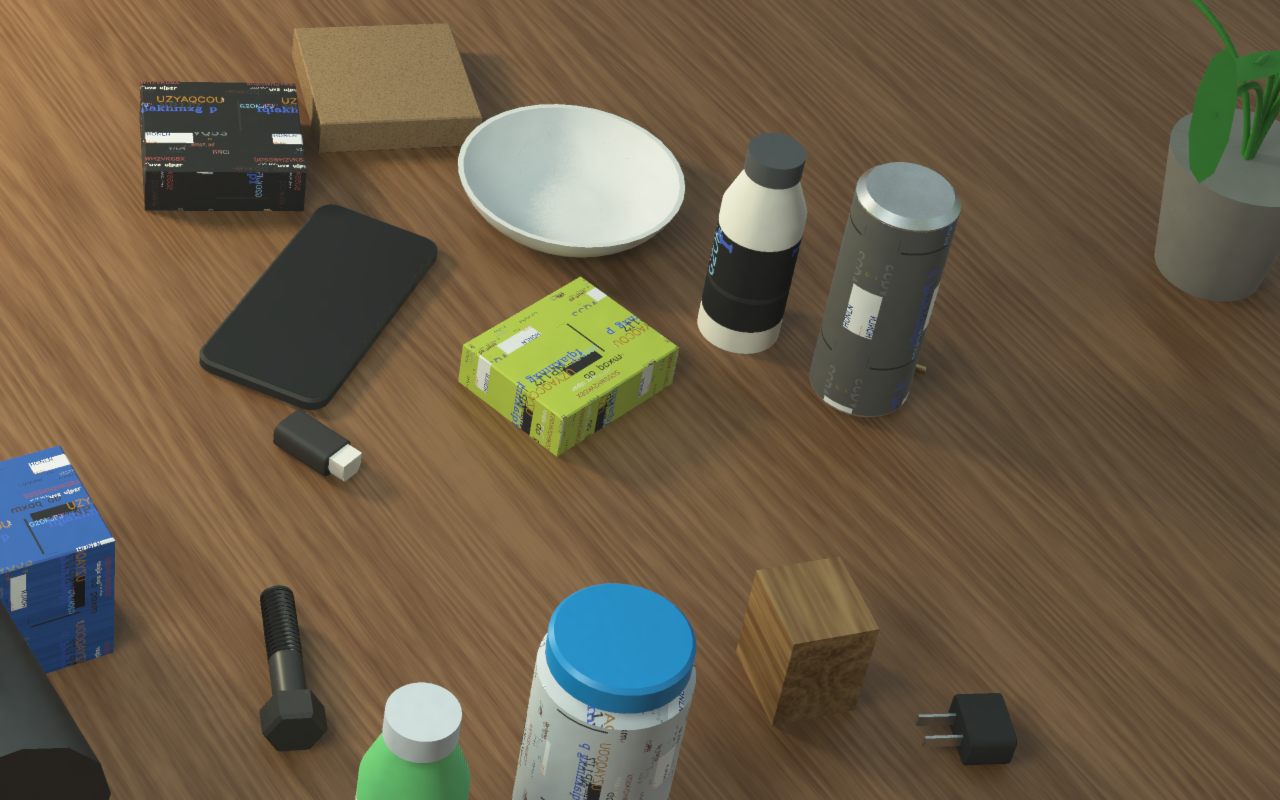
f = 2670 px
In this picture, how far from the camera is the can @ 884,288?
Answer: 1.33 m
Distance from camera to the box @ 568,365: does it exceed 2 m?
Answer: No
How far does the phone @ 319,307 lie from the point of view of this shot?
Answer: 1.38 m
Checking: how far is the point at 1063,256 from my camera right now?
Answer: 1.52 m
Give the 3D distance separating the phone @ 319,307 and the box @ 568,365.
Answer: 0.14 m
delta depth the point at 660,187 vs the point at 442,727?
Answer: 0.45 m
